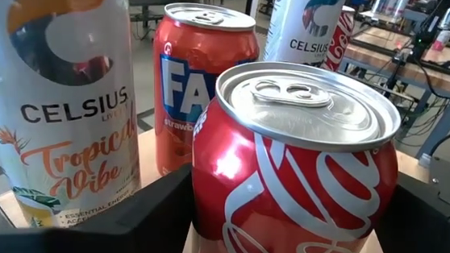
I want to touch the red Coca-Cola can. How should I move, in my own frame in centimetres? A rough figure will do.

right: 0 centimetres, up: 2 centimetres, back: 4 centimetres

